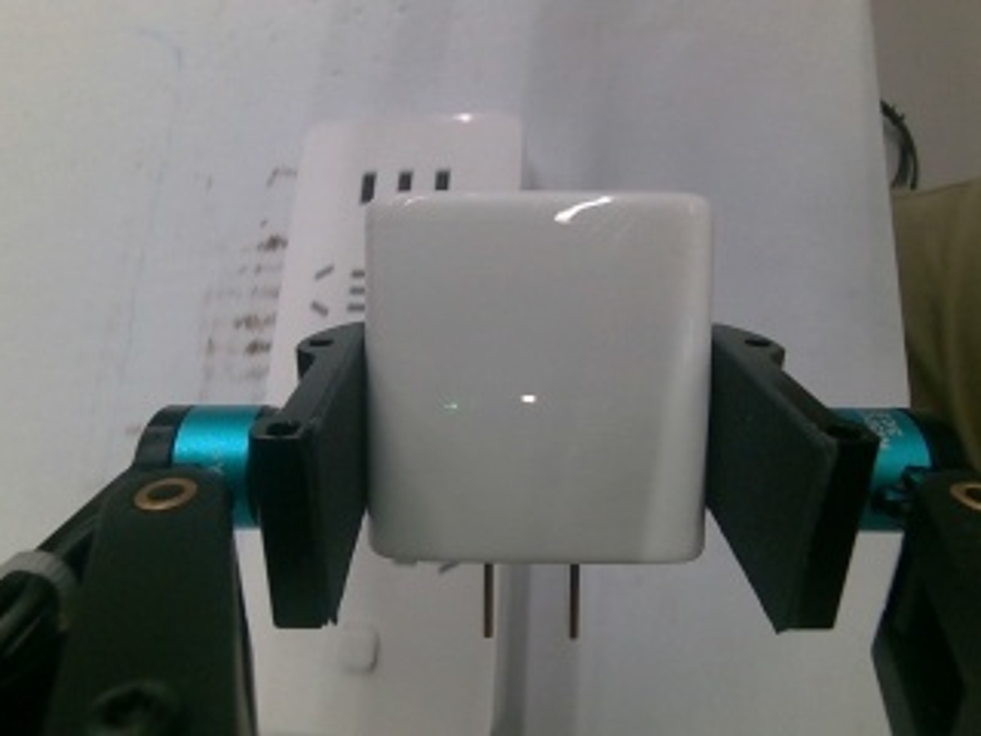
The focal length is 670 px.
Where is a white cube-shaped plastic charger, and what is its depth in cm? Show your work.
Pixel: (541, 286)
Opposite edges: (539, 194), (539, 559)
Apparent span = 559 - 194 = 365 px
Actual span ≈ 5.0 cm
Depth = focal length * actual span / apparent span = 670 * 5.0 / 365 = 9.2 cm
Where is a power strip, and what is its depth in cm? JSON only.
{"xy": [396, 676], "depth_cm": 19.9}
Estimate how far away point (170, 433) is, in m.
0.082
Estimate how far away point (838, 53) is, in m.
0.260
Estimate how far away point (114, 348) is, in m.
0.281
